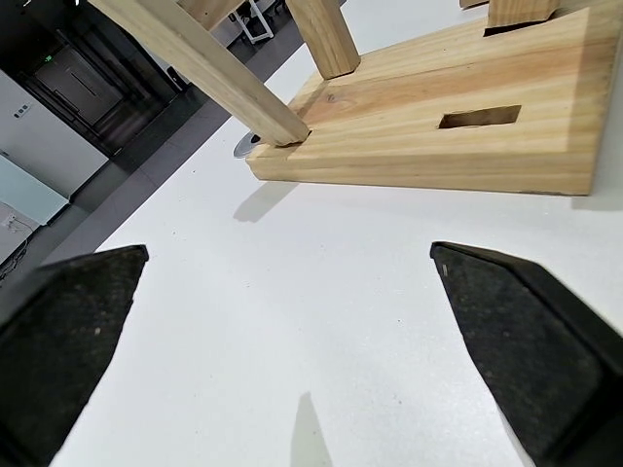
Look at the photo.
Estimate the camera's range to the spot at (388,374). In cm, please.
approx. 13.2 centimetres
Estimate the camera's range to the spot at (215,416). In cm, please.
approx. 16.8 centimetres
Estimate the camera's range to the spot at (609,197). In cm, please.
approx. 12.7 centimetres
